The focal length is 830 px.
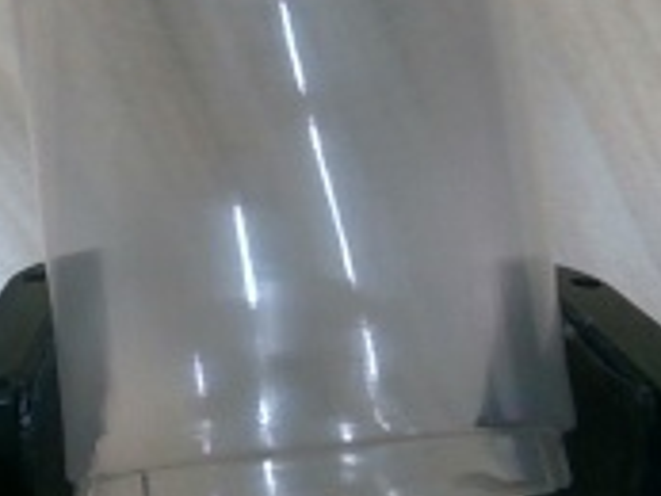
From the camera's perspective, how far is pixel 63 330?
0.077 metres

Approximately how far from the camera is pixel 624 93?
0.190 meters

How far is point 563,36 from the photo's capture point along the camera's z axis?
185 millimetres

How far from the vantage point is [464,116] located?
0.261 ft

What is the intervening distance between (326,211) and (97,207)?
2.1 centimetres

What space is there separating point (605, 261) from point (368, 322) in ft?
0.426

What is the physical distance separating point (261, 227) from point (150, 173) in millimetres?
11

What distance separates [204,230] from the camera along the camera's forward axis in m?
0.073

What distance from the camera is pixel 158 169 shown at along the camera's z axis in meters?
0.074

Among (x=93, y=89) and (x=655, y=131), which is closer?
(x=93, y=89)

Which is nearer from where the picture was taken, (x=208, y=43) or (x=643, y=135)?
(x=208, y=43)

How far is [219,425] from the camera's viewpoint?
0.072 m

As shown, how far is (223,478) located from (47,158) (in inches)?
1.38

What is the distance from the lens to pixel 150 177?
0.074 m

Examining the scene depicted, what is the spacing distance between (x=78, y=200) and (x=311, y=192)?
2.2 centimetres

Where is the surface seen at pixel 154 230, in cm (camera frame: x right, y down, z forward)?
(-1.6, -0.2, 7.4)

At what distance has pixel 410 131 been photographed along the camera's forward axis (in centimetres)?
7.7

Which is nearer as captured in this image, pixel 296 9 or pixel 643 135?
pixel 296 9

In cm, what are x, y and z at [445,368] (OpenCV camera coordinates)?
(1.0, 1.1, 7.6)

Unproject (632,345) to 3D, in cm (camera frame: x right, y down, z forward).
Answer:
(2.8, 0.9, 8.4)
